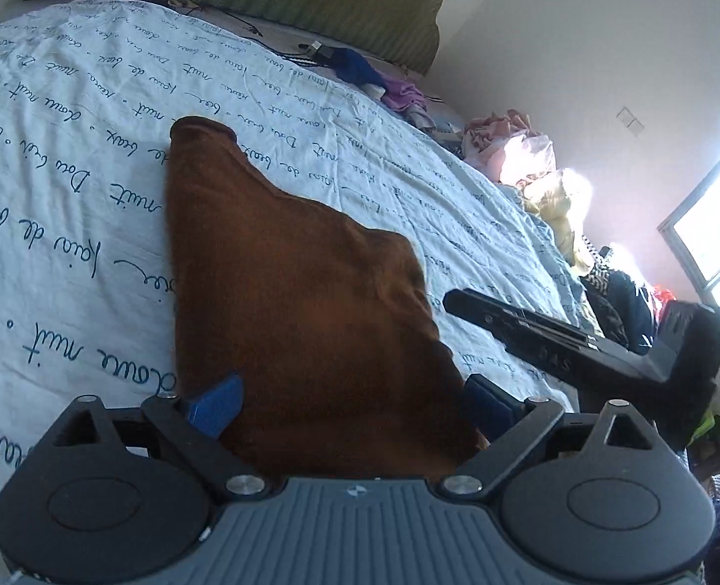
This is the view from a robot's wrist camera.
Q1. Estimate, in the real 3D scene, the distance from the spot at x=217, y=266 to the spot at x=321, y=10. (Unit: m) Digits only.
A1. 1.404

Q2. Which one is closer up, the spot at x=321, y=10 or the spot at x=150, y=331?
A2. spot at x=150, y=331

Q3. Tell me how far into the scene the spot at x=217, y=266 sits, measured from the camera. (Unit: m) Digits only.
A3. 0.202

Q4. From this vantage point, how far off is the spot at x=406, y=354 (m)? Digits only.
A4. 0.235

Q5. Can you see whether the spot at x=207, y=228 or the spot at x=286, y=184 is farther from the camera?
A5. spot at x=286, y=184

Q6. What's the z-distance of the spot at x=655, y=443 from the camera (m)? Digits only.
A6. 0.061

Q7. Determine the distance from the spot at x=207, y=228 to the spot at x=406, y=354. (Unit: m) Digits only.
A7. 0.151

